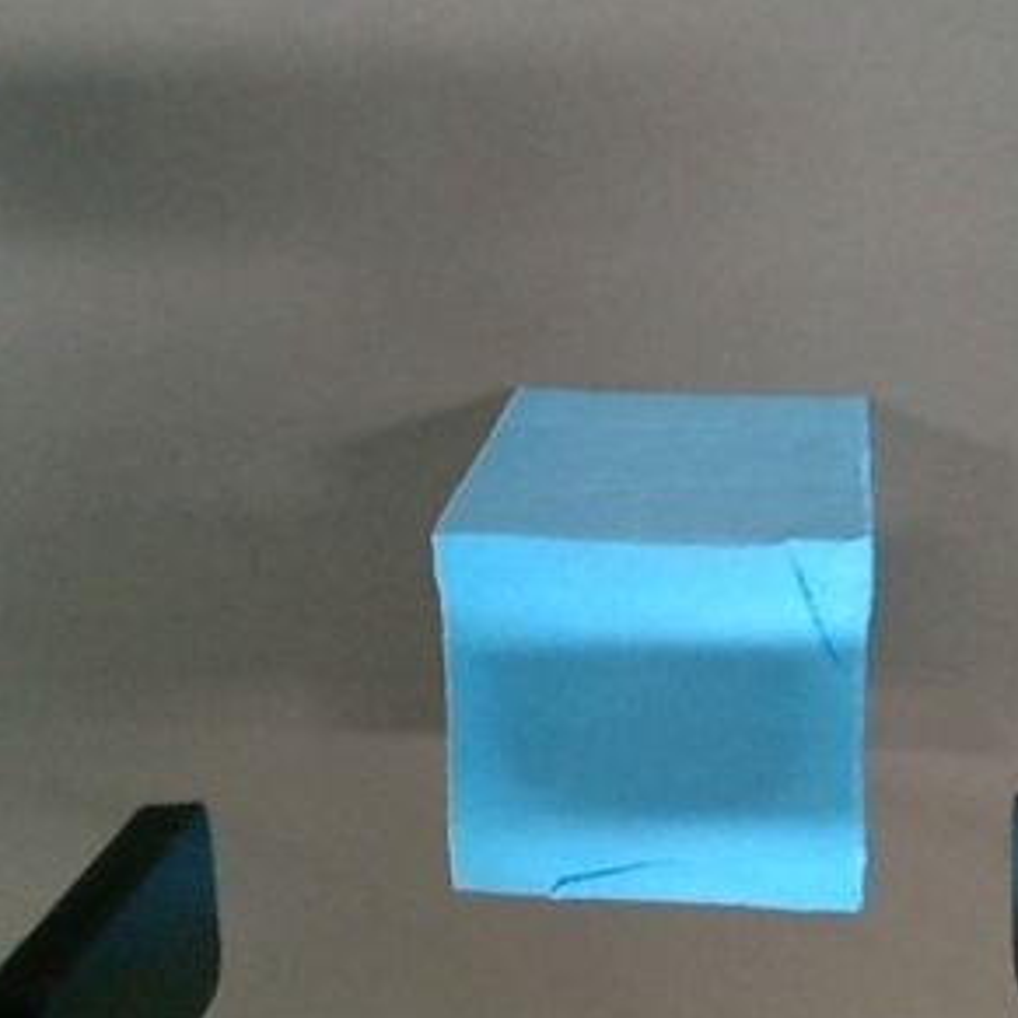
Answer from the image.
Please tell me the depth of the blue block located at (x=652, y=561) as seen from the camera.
The depth is 17.9 centimeters.
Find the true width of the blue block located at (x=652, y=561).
roughly 5.7 centimeters
